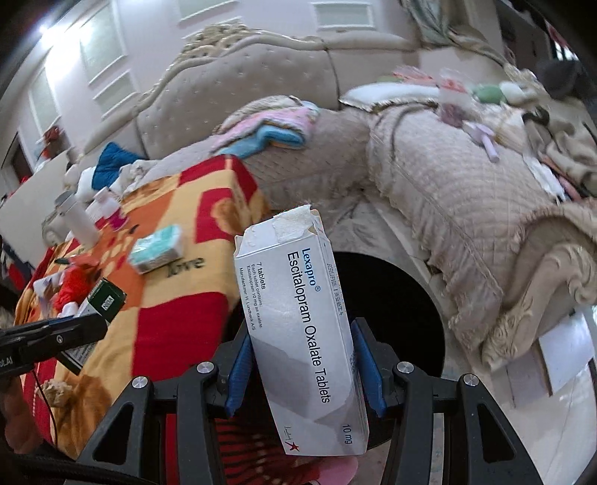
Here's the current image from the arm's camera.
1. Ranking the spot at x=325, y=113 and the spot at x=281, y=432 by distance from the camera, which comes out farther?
the spot at x=325, y=113
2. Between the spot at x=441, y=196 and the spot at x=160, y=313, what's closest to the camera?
the spot at x=160, y=313
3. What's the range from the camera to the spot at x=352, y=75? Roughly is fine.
about 1.19 m
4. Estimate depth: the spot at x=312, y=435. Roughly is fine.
about 0.09 m
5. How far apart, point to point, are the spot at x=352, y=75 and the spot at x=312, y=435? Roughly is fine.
about 1.83 m
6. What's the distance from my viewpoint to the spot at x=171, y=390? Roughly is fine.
about 0.06 m
